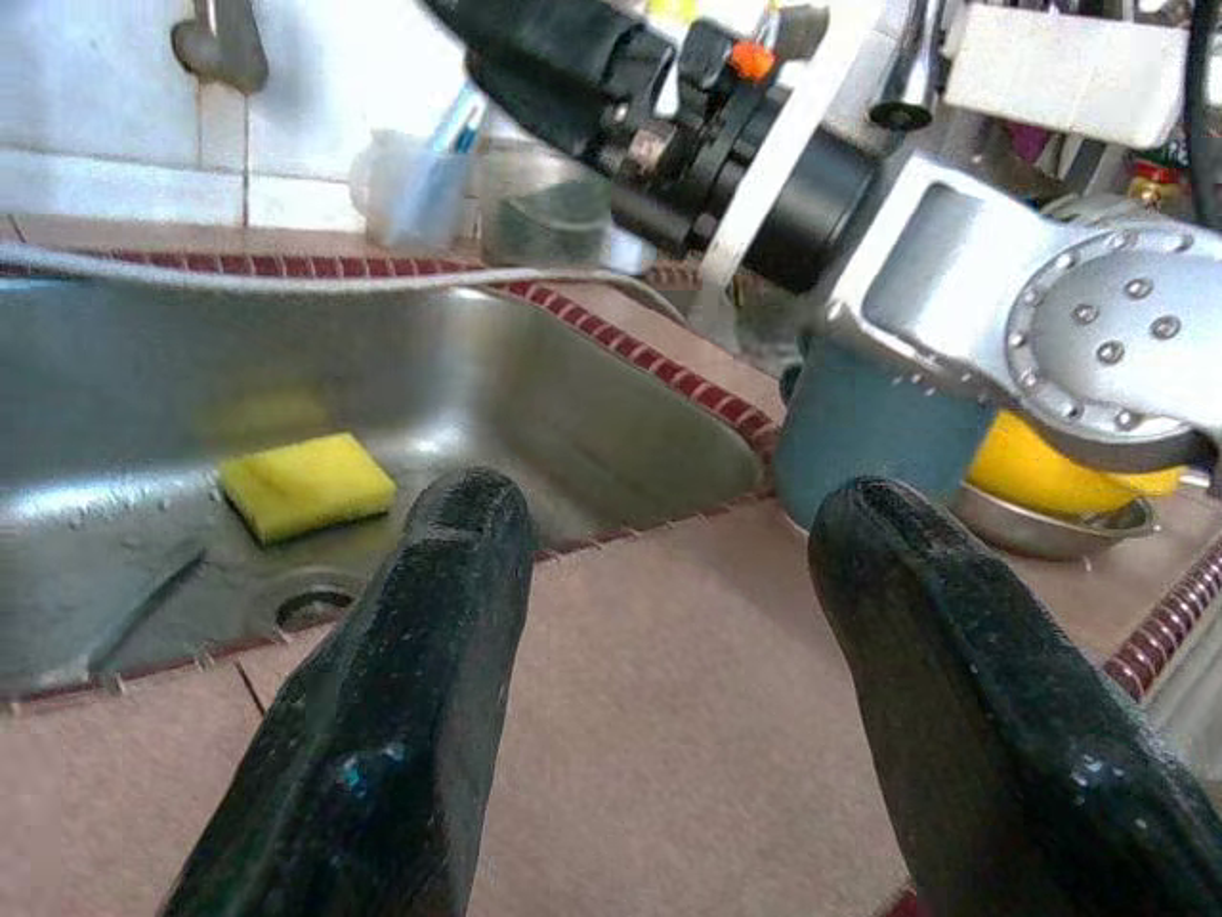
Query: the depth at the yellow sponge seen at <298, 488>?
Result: 0.512 m
